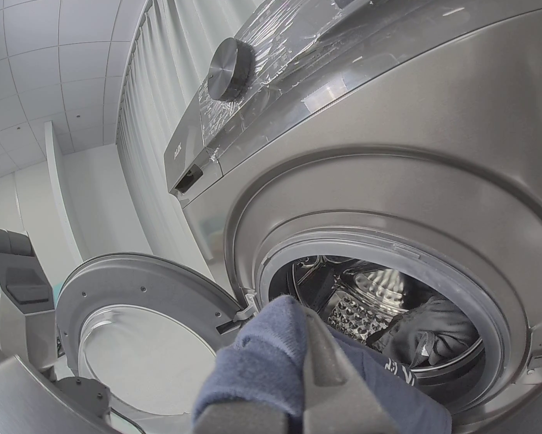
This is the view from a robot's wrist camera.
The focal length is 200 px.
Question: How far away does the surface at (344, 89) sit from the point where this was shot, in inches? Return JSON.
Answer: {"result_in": 4.1}

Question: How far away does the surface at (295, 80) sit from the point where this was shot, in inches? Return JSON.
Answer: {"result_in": 4.8}

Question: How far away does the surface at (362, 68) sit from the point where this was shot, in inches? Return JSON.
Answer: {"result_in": 3.6}

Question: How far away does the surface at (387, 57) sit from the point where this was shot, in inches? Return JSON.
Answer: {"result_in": 3.1}

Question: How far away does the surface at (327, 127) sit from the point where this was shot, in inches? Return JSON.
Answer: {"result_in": 4.9}

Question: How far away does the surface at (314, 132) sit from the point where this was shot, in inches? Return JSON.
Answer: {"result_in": 5.2}

